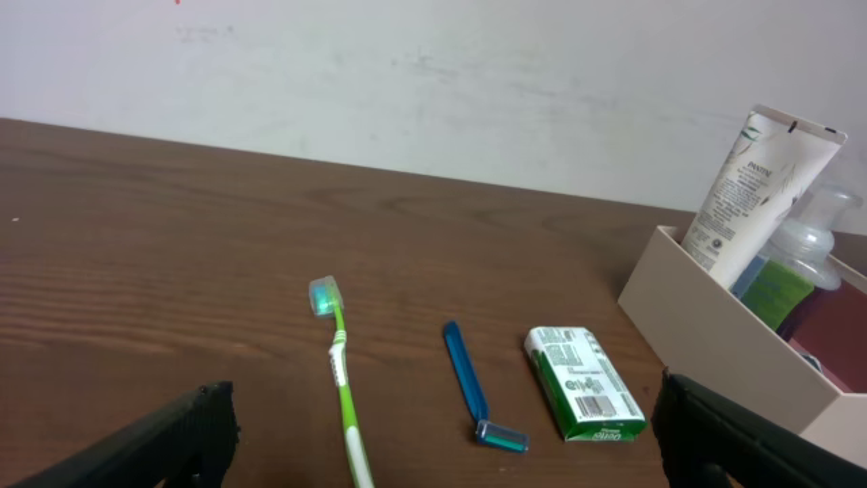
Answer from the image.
- Vertical offset of the small carton at (598, 412) w.r.t. gripper axis, tool frame. [mm]
= down 151
- From fingertips to the white tube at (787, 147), what's the distance in mm?
= 348
- Tell me which way, left or right, the TCP should go for the small carton at (598, 412).
= right
- Would the gripper still be short of the small carton at (598, 412) after advancing 300 millimetres in the direction it points?
= No.
